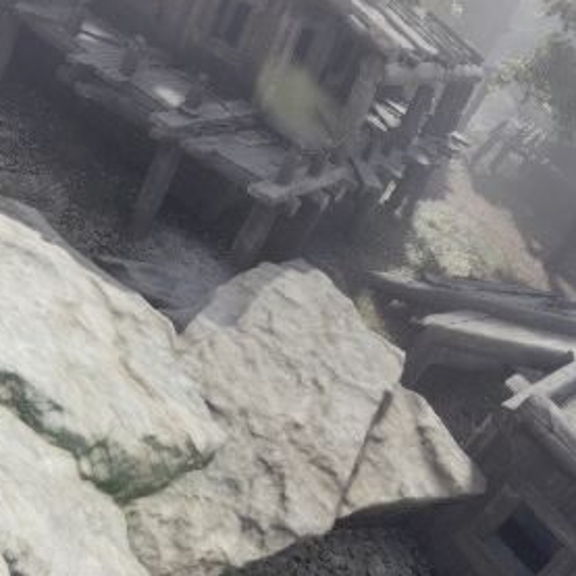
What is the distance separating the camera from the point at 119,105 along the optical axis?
38.4 feet

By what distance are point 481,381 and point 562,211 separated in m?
20.6

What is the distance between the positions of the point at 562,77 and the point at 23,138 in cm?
1689

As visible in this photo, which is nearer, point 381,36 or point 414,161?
point 381,36

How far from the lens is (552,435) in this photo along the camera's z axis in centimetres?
918

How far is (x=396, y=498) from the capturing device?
8648 millimetres

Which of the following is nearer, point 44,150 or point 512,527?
point 512,527

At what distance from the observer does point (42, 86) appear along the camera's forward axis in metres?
15.2

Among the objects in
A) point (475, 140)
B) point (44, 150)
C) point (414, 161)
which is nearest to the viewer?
point (44, 150)

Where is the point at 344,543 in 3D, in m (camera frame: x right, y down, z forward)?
(0.73, 3.35, 9.79)

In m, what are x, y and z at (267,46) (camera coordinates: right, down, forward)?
(-0.42, -4.88, 12.75)

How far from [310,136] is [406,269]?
577 cm

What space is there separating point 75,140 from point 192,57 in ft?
10.5

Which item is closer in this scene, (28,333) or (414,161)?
(28,333)

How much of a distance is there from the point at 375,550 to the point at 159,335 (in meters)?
4.49

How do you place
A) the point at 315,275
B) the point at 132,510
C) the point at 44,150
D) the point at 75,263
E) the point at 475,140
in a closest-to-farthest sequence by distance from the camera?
the point at 132,510 < the point at 75,263 < the point at 315,275 < the point at 44,150 < the point at 475,140

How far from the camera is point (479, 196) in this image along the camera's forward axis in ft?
97.0

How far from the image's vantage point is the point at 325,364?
9.20 metres

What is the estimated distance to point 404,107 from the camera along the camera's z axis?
22.6m

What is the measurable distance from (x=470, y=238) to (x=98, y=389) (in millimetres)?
19437

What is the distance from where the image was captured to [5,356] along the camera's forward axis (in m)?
5.92

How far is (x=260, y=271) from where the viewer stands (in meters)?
10.5

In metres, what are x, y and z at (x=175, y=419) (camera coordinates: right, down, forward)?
(-1.18, 1.29, 7.12)
